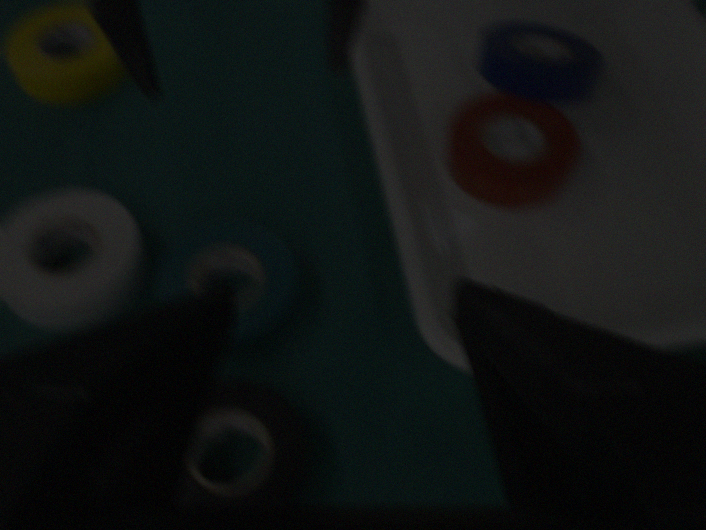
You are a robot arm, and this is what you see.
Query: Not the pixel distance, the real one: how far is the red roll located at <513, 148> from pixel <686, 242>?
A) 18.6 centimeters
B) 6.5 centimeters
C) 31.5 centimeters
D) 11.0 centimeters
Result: D
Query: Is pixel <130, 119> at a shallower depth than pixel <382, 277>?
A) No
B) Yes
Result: A
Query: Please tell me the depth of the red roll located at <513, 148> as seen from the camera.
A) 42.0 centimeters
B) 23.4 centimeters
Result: A
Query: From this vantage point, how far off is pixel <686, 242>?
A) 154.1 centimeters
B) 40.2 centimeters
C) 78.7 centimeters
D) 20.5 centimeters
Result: B
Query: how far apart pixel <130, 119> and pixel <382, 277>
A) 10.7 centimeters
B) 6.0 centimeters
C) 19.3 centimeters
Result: C
